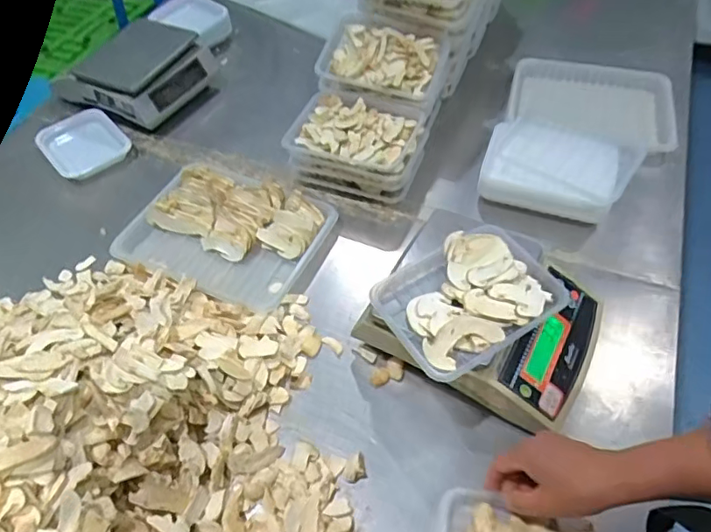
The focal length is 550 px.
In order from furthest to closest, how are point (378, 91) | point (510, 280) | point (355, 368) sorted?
1. point (378, 91)
2. point (355, 368)
3. point (510, 280)

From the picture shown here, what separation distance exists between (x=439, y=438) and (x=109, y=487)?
0.33 meters

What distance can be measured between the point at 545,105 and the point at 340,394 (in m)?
0.67

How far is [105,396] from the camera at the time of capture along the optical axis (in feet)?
1.67

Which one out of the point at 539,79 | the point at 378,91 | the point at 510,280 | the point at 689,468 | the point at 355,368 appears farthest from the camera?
the point at 539,79

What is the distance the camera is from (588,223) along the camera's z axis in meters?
0.77

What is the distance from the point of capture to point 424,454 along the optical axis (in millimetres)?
596

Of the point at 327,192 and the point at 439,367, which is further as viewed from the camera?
the point at 327,192

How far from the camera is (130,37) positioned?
955 millimetres

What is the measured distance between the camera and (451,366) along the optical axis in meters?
0.54

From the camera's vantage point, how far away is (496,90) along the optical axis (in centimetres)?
98.1

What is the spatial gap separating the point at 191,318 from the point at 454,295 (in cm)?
30.9

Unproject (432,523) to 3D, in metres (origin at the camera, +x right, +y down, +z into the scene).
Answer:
(0.077, 0.259, 0.551)

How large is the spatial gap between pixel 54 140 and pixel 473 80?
75.5 centimetres

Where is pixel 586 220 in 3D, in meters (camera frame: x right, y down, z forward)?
(0.322, -0.063, 0.765)

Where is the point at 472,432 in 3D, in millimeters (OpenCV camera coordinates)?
(128, 183, 602)

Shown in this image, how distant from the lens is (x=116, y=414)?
50.8 cm

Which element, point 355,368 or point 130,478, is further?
point 355,368

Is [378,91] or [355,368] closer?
[355,368]

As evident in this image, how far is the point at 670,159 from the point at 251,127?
675mm

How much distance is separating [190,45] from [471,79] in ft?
1.73

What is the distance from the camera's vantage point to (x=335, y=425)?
2.042ft

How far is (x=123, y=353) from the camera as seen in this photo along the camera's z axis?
559 mm
